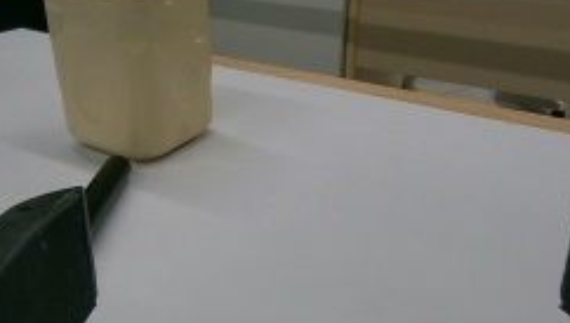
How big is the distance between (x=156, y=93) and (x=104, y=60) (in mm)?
35

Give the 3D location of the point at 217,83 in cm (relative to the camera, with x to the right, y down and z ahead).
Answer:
(-6.3, -7.3, 48.7)

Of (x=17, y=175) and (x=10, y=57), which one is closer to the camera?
(x=17, y=175)

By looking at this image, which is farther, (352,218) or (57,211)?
(352,218)

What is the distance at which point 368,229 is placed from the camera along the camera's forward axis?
10.62 inches

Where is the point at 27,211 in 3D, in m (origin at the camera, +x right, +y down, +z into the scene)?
(-0.036, 0.007, 0.072)

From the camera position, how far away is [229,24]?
1.725 metres

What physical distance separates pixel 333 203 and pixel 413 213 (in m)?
0.045

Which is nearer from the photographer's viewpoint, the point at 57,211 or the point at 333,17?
the point at 57,211

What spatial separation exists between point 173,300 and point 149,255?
1.42 inches

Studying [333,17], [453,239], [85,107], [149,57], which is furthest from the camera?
[333,17]

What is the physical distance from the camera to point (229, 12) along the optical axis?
1.710 meters

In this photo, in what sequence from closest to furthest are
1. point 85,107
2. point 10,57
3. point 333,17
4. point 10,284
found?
point 10,284 → point 85,107 → point 10,57 → point 333,17

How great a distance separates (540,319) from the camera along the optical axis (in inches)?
8.35

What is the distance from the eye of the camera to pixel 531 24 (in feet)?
4.302

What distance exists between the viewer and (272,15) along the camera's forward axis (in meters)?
1.630

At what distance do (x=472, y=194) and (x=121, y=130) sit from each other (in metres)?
0.219

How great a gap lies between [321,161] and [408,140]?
75 millimetres

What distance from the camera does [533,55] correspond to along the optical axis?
52.84 inches

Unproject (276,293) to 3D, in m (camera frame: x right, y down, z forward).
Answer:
(-0.004, 0.058, 0.225)

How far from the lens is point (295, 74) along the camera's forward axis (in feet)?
1.896

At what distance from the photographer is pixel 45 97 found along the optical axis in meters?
0.444

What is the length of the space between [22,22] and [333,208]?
1.030 metres
